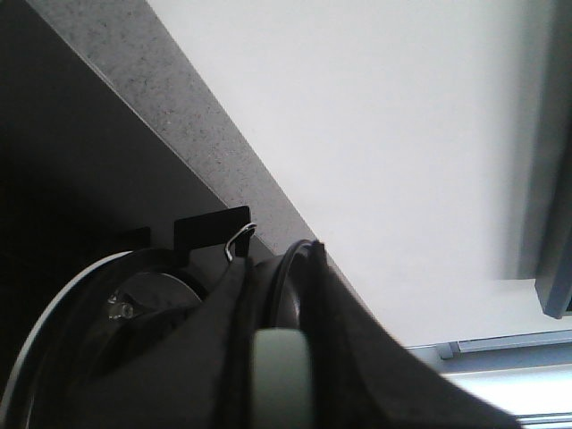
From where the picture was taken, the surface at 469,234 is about 0.639 m away.
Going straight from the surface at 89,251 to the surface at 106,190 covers 0.038 m.
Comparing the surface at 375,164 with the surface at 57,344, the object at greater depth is the surface at 375,164.
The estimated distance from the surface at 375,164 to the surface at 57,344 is 0.382 m.
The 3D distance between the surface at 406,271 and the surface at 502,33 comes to 0.486 m.
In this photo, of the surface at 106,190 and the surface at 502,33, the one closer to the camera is the surface at 106,190.
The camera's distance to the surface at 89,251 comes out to 0.227 m.
